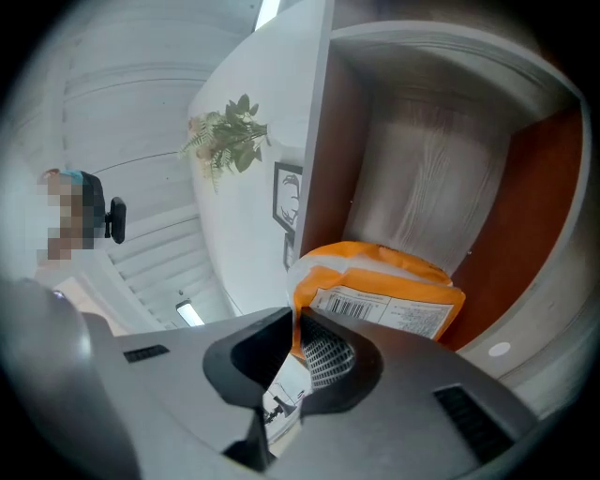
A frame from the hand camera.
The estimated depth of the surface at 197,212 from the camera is 149.1 cm.
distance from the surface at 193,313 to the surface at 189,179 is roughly 190.1 cm
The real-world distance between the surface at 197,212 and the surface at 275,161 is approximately 166.5 cm.
